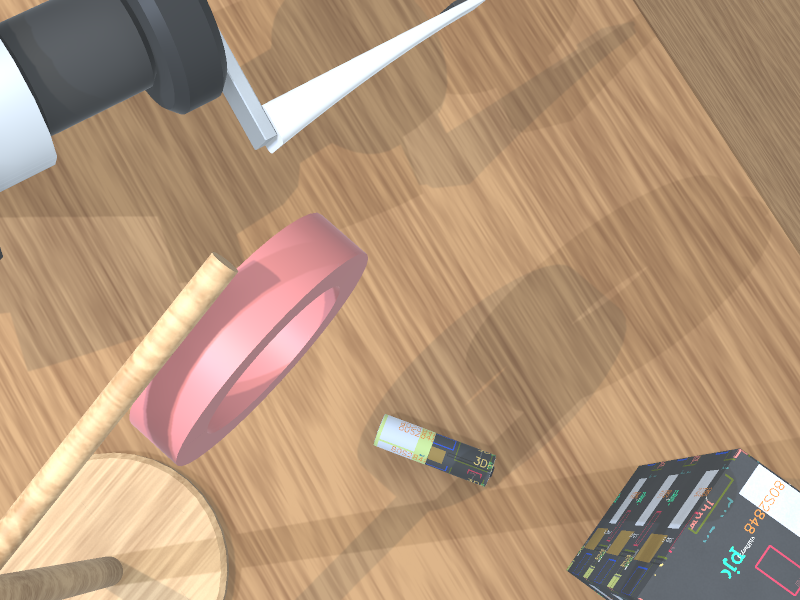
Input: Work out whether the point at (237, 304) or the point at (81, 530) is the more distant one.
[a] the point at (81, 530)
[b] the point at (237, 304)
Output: [a] the point at (81, 530)
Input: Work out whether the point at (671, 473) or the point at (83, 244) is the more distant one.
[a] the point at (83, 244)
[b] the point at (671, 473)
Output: [a] the point at (83, 244)
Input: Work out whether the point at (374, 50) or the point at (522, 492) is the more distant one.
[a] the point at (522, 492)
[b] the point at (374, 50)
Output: [a] the point at (522, 492)
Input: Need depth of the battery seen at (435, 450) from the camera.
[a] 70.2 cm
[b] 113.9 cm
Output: [a] 70.2 cm
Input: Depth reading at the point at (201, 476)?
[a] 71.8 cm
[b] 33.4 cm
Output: [a] 71.8 cm
